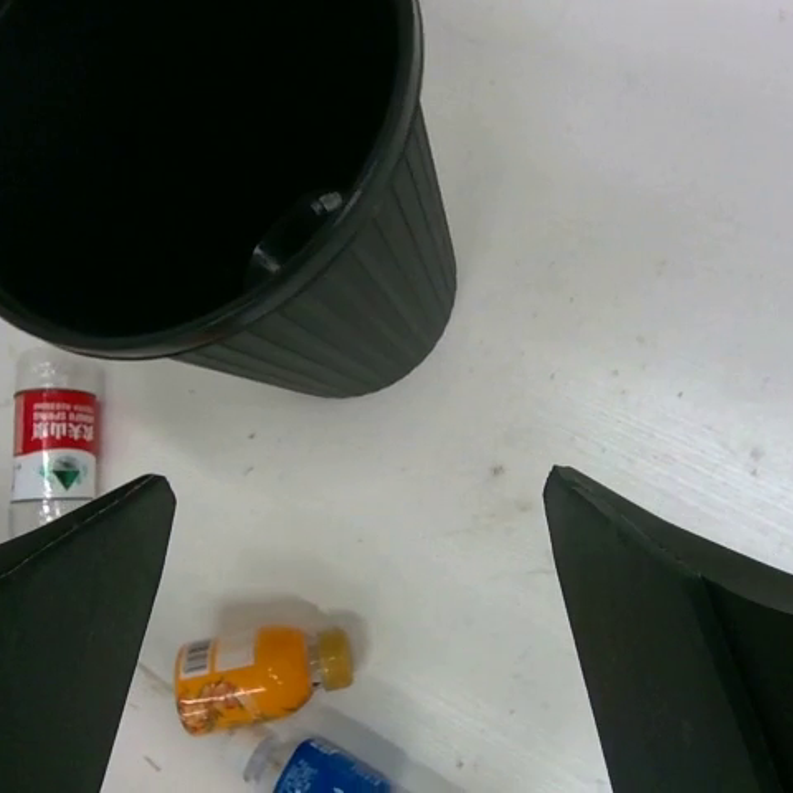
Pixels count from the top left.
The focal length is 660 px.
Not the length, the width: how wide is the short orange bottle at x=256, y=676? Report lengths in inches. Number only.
2.3
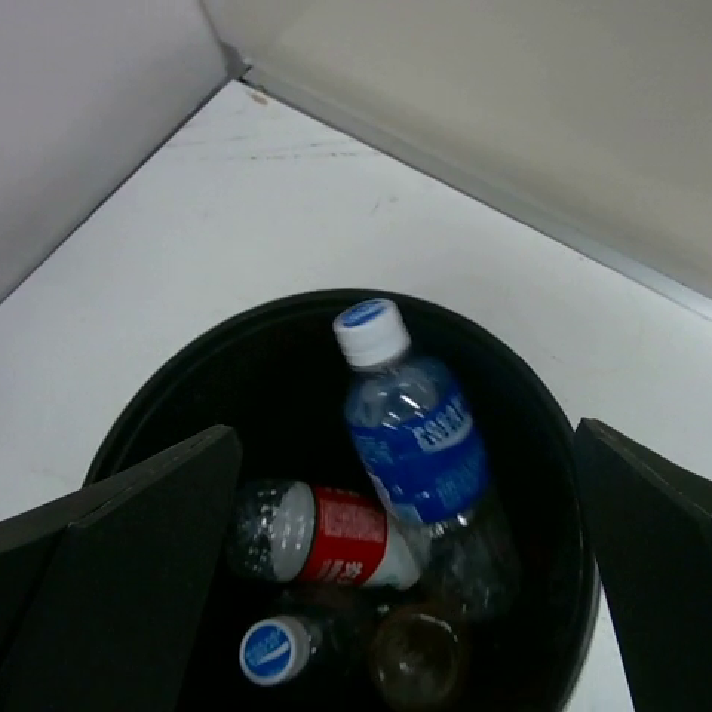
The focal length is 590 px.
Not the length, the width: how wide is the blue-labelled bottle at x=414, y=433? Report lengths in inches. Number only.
2.5
